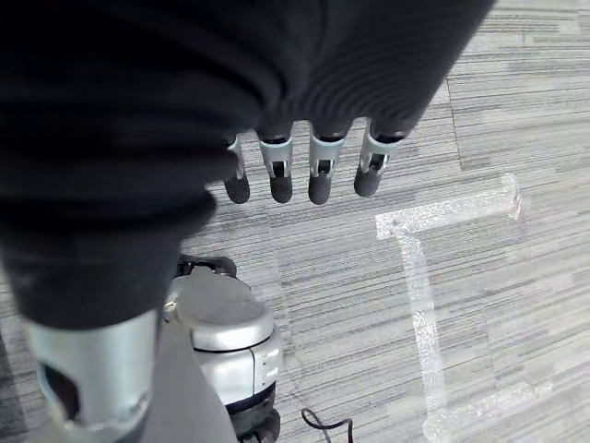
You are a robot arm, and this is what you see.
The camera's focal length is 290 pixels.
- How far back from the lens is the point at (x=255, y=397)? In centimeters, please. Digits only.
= 26.9
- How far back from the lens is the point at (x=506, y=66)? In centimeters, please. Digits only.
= 67.6
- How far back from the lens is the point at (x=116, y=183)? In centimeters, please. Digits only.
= 6.1
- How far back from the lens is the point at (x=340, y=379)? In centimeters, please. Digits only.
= 62.5
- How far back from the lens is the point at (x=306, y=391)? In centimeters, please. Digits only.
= 61.1
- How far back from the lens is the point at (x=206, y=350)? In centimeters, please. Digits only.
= 25.5
